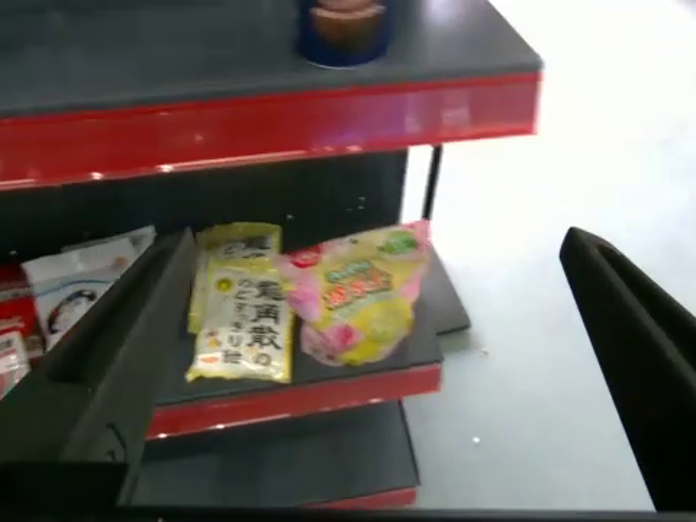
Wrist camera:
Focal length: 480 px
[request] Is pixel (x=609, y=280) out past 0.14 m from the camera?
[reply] No.
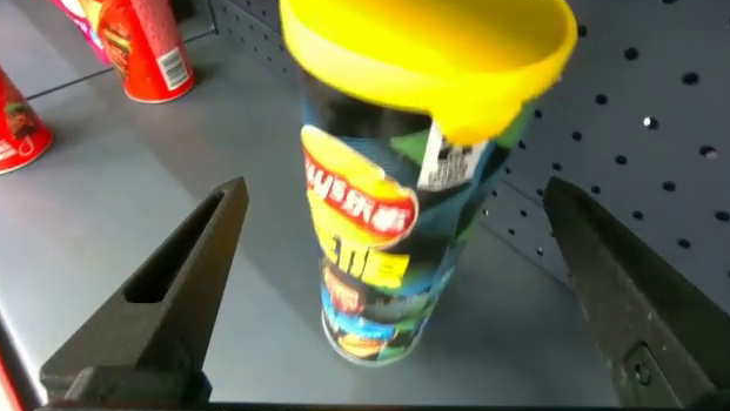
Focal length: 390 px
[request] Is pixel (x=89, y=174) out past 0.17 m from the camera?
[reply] Yes.
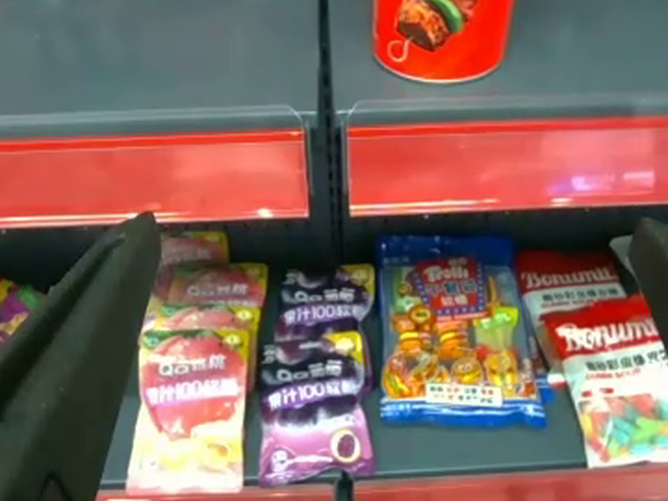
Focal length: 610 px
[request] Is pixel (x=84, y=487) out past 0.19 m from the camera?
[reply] No.
